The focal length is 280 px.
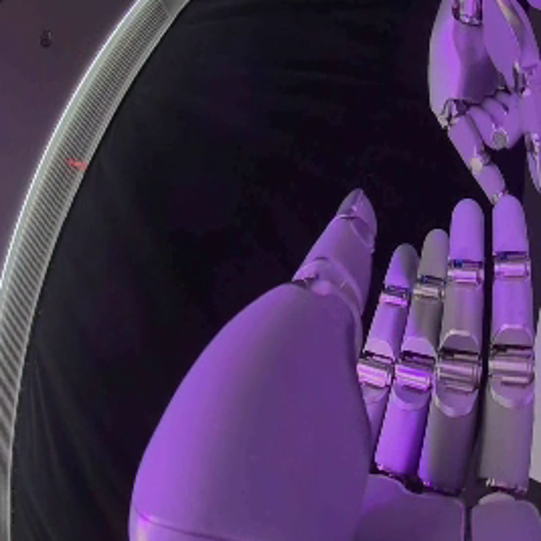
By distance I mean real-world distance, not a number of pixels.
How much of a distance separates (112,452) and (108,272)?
49.1 cm

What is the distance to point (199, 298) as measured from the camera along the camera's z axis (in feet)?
2.347

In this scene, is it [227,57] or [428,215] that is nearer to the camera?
[428,215]

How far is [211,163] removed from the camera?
2.683 ft

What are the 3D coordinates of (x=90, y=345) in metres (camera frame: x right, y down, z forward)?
(-0.664, 0.197, 0.886)

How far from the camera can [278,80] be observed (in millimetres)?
800

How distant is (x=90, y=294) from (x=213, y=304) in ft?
1.992

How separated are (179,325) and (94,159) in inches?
38.78

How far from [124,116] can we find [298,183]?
1.029m

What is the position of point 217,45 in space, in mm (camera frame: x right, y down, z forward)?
(-240, -739, 1011)

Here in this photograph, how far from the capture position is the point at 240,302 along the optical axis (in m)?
0.660

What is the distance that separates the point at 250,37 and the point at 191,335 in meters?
0.883

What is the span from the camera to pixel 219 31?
1.045 metres

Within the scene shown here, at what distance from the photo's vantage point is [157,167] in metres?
0.941

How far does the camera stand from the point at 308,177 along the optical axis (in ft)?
2.170

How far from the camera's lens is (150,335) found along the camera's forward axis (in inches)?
30.10

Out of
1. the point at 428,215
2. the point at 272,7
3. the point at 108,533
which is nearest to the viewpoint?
the point at 428,215

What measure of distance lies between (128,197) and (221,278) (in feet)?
1.814

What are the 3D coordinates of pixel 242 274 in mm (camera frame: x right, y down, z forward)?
(-69, 7, 674)

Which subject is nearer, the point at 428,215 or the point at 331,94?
the point at 428,215

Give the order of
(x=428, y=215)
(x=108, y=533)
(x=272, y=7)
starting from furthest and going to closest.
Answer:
1. (x=272, y=7)
2. (x=108, y=533)
3. (x=428, y=215)

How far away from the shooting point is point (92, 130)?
1.208 m

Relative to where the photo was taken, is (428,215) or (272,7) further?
(272,7)
